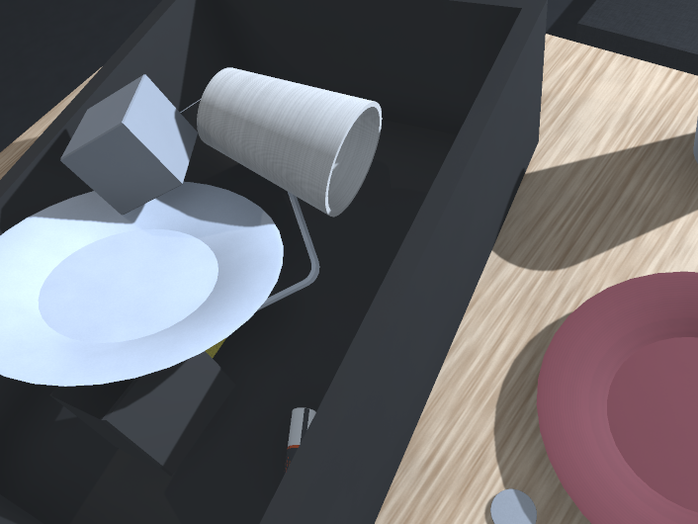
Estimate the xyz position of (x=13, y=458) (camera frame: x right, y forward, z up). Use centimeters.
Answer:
(-21.6, 39.9, -12.6)

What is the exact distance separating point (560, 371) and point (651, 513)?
0.262ft

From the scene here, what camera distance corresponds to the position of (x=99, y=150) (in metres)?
0.338

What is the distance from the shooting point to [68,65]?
2.298 metres

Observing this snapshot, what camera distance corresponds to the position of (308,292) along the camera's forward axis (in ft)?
1.382

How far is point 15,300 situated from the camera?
12.40 inches

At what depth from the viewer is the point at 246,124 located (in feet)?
1.153

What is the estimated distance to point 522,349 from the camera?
373 millimetres

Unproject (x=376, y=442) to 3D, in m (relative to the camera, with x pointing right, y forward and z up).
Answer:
(0.013, 0.297, -0.085)

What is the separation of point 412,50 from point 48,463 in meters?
0.357

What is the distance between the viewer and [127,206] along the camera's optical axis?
0.367m

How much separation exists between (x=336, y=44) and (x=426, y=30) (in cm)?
7.6

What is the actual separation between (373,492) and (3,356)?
0.187 m

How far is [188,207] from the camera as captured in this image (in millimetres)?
376

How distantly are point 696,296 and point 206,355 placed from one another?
0.901 feet

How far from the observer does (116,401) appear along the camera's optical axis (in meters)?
0.289

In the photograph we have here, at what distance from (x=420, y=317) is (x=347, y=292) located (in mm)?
116

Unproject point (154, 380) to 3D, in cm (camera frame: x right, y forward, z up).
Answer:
(-9.4, 30.2, -5.7)
